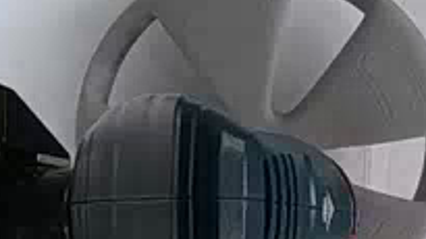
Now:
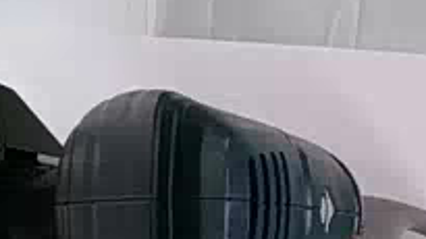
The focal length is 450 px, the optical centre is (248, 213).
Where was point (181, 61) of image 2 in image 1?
out of view
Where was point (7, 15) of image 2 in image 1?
out of view
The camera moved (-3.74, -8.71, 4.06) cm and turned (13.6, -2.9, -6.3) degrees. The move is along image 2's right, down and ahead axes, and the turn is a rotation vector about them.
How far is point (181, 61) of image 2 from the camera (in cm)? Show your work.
Same point in image 1: out of view, so can't triangulate
Depth by eye ≈ 33.1 cm
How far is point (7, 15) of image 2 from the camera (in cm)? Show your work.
Same point in image 1: out of view, so can't triangulate
Depth by eye ≈ 39.1 cm
